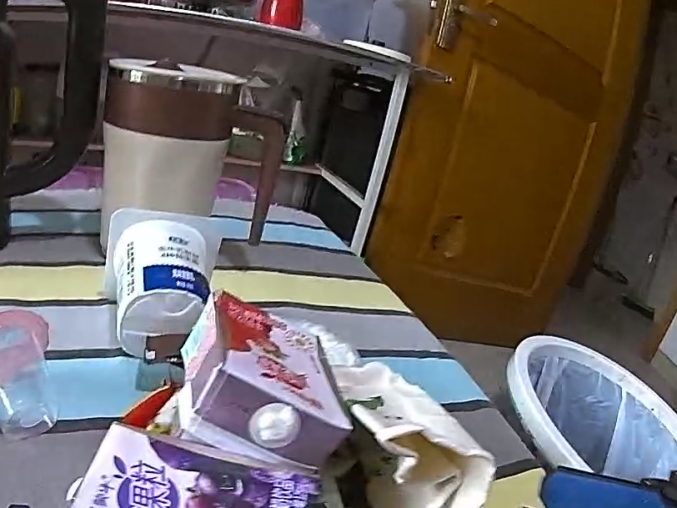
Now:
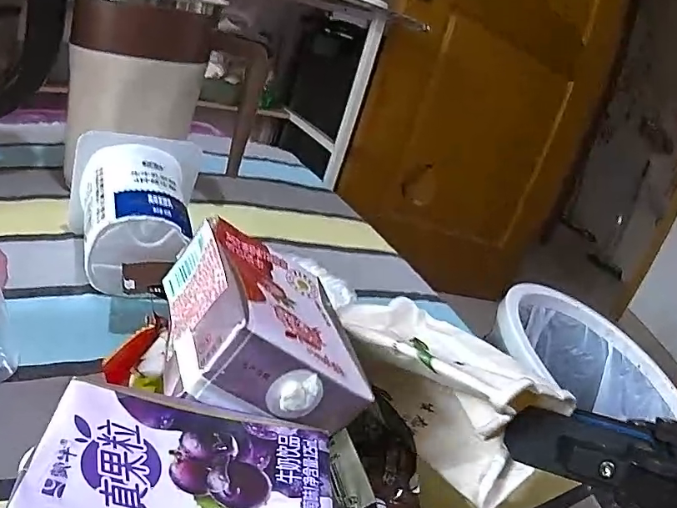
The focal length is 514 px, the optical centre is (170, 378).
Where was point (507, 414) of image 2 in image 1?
moved
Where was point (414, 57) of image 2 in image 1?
[439, 108]
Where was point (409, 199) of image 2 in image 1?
[440, 251]
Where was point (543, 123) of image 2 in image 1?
[567, 167]
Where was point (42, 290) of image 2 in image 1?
[79, 352]
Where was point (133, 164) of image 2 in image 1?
[161, 240]
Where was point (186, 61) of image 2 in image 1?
[209, 138]
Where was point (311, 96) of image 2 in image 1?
[342, 150]
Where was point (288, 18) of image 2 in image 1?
[317, 73]
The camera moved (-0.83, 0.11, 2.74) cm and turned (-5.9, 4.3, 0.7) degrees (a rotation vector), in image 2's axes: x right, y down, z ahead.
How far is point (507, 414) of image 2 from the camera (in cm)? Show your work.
Same point in image 1: it moved, so can't triangulate
Estimated depth ≈ 12.8 cm
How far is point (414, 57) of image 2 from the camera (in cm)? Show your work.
Same point in image 1: (439, 108)
Lens distortion: too large to triangulate
Estimated depth ≈ 93.0 cm
